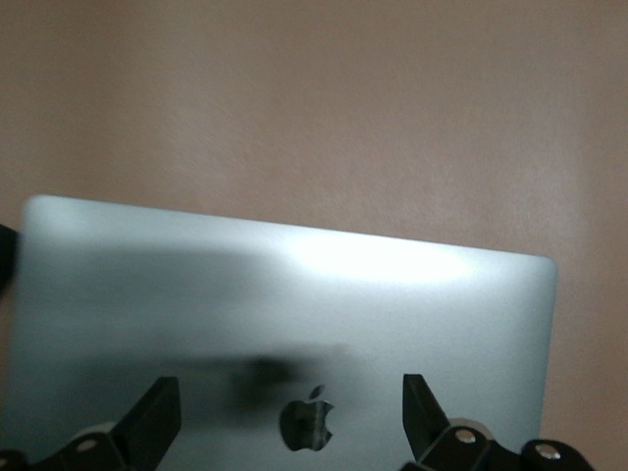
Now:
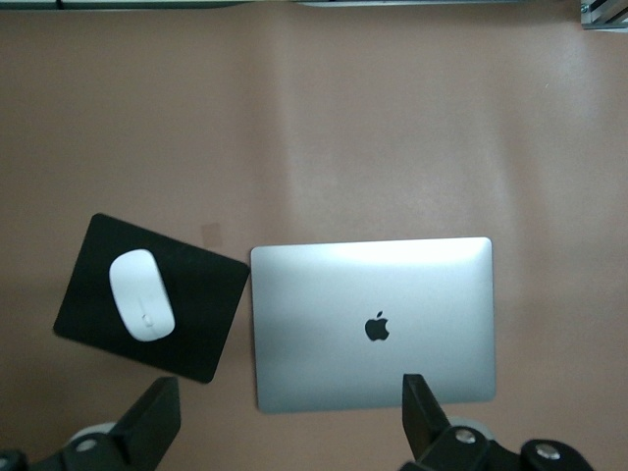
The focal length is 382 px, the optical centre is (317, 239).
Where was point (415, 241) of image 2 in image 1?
[414, 243]
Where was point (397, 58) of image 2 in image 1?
out of view
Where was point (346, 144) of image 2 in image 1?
[302, 11]
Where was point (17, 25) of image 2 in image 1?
out of view
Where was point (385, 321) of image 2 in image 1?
[326, 408]
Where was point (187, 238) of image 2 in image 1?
out of view
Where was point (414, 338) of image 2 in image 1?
[382, 448]
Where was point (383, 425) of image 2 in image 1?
out of view
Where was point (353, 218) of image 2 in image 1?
[292, 171]
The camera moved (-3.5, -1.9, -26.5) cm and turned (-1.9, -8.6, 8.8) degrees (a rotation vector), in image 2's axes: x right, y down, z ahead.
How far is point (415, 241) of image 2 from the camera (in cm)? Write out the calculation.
Match in image 1: (414, 243)
Lens distortion: small
With the camera's turn undone = (414, 243) rotated by (1.9, 8.6, -8.8) degrees = (476, 210)
Parallax in x = 476 − 415 = 61 px
Pixels from centre = 476 − 317 = 159 px
Depth = (focal length × move right − pixels from centre × move ahead) ÷ parallax = (382 × (-3.5) − 159 × (-26.5)) ÷ 61 = (-1337 − (-4213.5)) ÷ 61 = 2876.5 ÷ 61 = 47.2 cm
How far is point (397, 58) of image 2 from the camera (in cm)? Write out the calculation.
Match in image 1: out of view, so can't triangulate
Depth ≈ 47.8 cm
